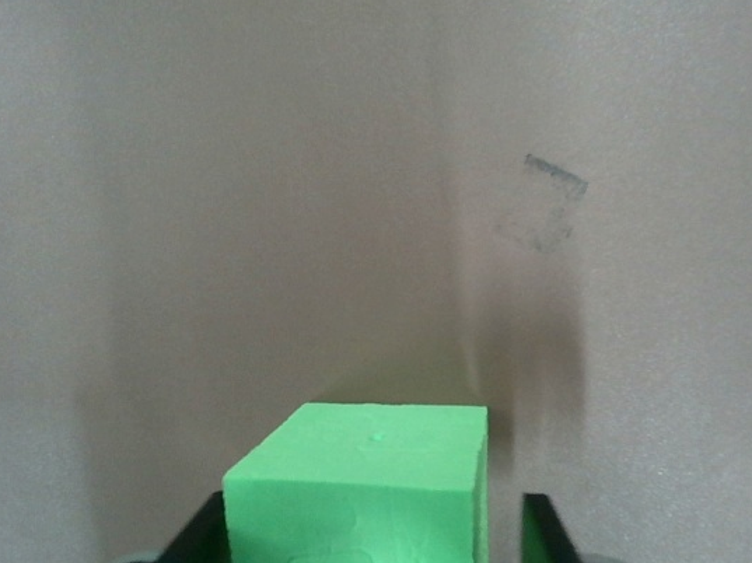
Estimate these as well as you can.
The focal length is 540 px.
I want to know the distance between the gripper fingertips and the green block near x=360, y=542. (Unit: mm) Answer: roughly 48 mm
